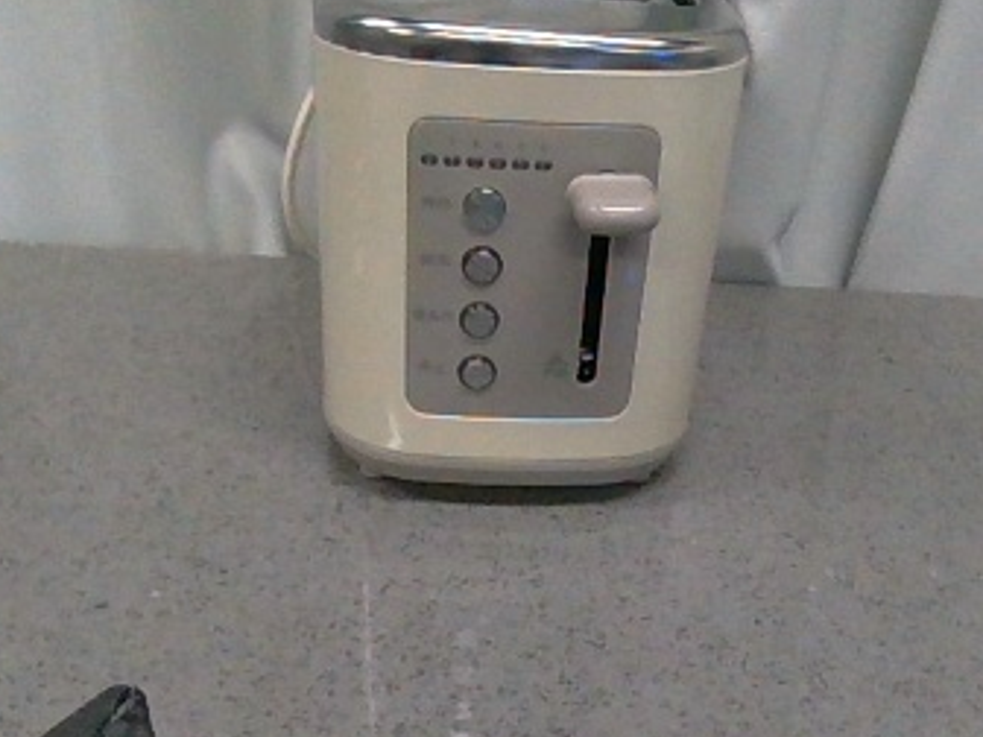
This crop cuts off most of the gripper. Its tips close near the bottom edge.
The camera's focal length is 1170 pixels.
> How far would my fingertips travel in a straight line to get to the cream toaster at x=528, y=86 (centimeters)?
It's 32.8 centimeters.
